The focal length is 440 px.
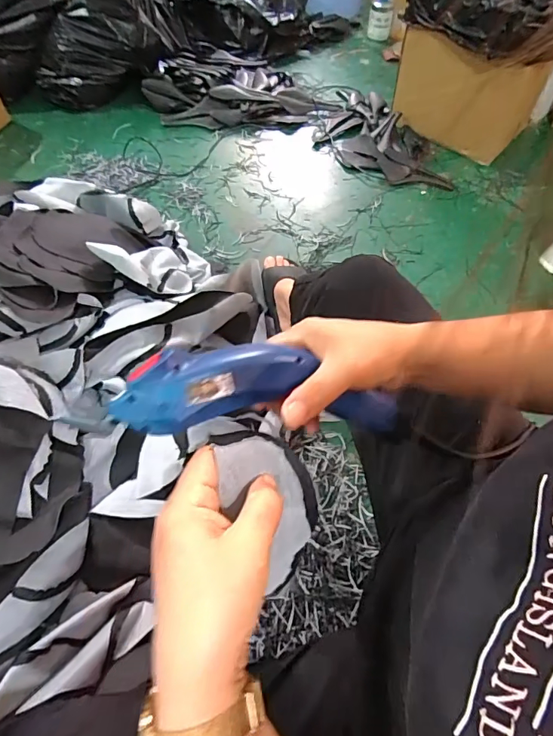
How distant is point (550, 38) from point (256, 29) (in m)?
1.00

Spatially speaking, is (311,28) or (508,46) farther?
(311,28)

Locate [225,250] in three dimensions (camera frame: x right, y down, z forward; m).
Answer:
(-0.124, -0.301, 1.067)

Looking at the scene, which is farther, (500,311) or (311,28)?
(311,28)

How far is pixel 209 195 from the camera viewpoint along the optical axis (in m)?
1.16

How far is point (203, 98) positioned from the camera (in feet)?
4.19

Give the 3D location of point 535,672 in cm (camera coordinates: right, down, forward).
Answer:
(11.2, 12.8, 20.6)

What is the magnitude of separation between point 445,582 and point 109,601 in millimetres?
538

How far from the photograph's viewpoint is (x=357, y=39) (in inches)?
60.87

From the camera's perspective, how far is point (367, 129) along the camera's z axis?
1243 mm

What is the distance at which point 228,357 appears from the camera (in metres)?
0.30

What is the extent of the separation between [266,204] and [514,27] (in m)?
0.72

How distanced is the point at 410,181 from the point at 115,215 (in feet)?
2.59

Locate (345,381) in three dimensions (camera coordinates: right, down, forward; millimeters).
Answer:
(48, 6, 305)

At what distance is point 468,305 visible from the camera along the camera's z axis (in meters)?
0.99

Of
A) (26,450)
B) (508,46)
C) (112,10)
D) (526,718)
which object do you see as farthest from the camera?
(112,10)

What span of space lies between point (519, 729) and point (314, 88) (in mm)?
1632

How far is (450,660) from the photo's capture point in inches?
9.26

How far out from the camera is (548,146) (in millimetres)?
1176

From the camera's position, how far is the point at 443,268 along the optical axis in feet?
3.34

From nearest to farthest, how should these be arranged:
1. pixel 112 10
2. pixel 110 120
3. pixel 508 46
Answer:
pixel 508 46 → pixel 112 10 → pixel 110 120

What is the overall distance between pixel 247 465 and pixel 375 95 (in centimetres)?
148.3

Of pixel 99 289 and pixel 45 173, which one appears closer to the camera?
pixel 99 289
